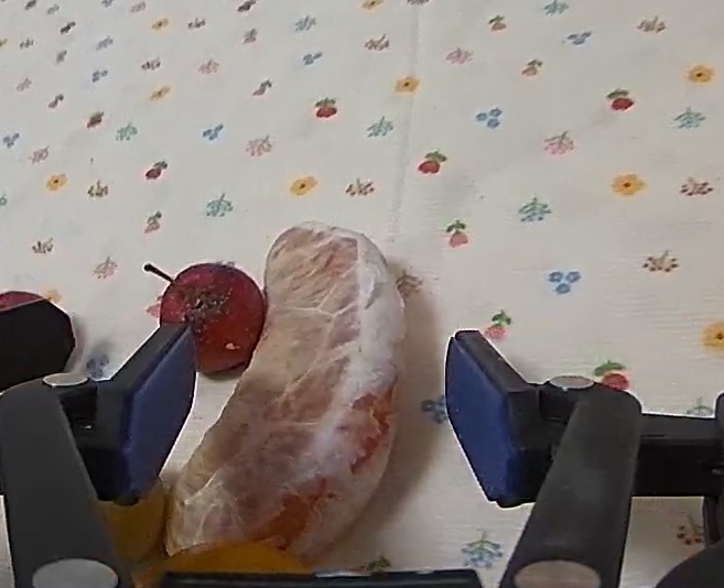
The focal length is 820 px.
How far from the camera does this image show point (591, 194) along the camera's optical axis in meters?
0.198

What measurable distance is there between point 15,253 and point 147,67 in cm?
8.9

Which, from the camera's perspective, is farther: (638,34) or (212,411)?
(638,34)

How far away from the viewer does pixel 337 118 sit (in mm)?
240

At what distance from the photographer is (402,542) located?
15.9 centimetres

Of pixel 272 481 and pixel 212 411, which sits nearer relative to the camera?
pixel 272 481

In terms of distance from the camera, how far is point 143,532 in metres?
0.159

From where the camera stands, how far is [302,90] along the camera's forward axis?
252mm

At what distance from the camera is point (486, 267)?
0.636 feet

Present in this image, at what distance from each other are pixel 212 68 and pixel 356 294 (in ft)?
0.439

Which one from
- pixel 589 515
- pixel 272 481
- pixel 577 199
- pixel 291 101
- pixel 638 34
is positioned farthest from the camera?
pixel 291 101

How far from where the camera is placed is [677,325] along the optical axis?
17.0cm

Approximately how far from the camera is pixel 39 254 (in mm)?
237

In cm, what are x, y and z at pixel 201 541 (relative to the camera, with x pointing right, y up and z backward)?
(-3.0, -4.8, -15.0)

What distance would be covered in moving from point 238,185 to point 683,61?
0.439 feet

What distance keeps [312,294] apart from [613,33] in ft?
0.406

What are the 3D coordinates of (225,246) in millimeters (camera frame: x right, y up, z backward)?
(-37, 13, -220)

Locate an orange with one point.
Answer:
(228, 554)
